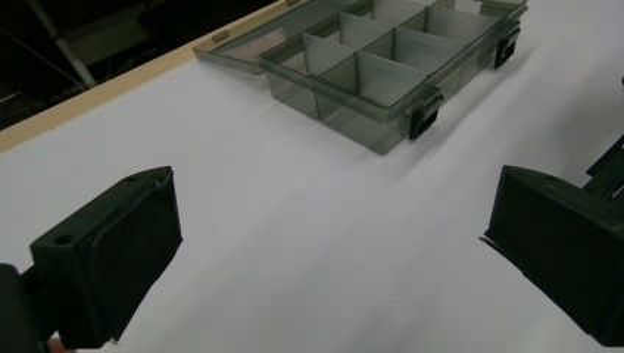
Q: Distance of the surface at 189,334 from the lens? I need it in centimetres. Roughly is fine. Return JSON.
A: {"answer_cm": 16}
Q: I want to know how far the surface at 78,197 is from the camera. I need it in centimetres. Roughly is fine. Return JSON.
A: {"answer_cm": 24}
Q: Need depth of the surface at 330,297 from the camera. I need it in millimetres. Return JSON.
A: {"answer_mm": 162}
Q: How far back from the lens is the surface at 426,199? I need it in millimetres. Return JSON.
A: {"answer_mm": 194}
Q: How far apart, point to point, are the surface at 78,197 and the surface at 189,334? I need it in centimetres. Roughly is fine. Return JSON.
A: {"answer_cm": 15}
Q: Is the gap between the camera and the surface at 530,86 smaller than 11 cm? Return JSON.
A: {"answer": false}
